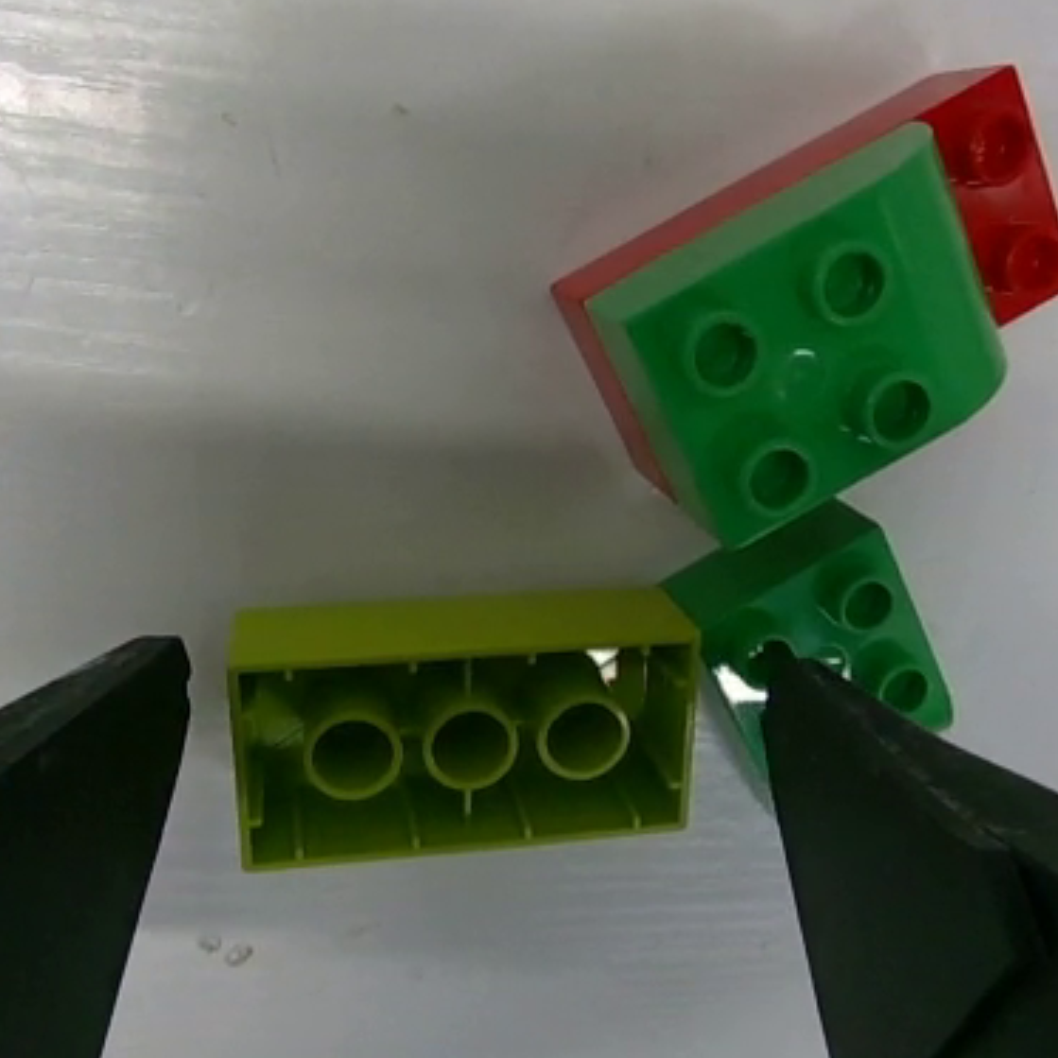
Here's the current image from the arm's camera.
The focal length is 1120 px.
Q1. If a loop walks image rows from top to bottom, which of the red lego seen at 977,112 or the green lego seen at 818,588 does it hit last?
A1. the green lego

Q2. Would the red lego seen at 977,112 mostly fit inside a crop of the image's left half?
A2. no

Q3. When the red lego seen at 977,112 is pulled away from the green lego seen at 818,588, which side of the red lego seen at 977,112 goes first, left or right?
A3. right

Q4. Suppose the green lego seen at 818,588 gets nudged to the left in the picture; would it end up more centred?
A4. yes

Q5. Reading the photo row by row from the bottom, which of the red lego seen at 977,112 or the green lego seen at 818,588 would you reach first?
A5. the green lego

